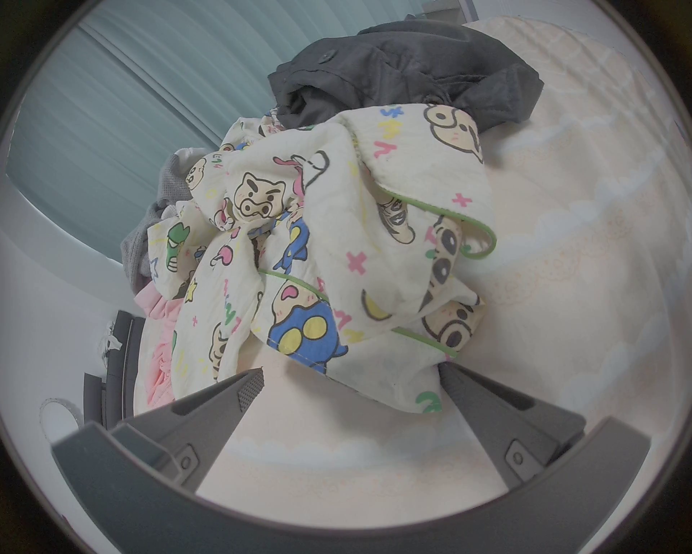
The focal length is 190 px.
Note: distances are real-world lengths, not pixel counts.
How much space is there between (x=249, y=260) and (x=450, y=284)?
0.394 feet

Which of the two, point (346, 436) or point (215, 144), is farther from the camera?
point (215, 144)

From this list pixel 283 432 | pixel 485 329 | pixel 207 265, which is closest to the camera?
pixel 485 329

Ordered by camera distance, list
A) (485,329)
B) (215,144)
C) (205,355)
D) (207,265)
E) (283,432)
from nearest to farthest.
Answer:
(485,329)
(283,432)
(205,355)
(207,265)
(215,144)

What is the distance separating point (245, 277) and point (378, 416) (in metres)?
0.110

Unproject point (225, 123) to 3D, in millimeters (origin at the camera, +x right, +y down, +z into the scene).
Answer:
(-730, -932, 805)

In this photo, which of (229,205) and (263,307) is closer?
(263,307)

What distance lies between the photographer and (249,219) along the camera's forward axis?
149 millimetres

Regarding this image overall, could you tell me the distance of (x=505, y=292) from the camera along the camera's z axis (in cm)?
6.6

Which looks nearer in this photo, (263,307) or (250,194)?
(263,307)

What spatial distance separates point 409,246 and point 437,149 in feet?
0.149

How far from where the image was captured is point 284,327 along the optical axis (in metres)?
0.095

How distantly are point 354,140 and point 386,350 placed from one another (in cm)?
10.0

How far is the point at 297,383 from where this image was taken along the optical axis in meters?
0.097

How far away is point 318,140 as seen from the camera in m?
0.081

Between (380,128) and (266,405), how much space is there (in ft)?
0.547

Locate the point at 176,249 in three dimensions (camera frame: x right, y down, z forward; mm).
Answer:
(-156, -26, 134)

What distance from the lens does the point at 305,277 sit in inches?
4.03

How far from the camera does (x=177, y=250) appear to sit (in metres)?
0.135

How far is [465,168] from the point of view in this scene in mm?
65

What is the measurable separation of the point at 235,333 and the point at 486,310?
138mm

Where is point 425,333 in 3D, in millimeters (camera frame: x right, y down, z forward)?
(35, 25, 77)

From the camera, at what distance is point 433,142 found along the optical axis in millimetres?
66
